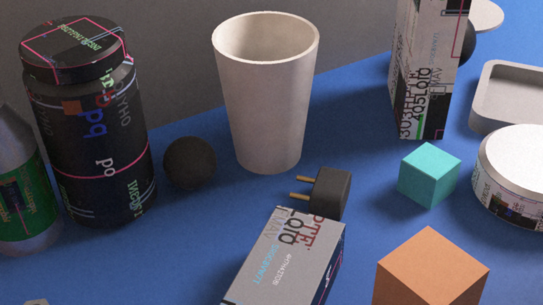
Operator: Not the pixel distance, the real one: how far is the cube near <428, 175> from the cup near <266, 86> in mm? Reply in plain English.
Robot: That's roughly 127 mm.
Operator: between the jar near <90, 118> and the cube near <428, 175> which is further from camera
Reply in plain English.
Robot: My answer is the cube.
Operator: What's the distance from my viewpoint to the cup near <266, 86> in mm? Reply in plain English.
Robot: I'd say 402 mm.
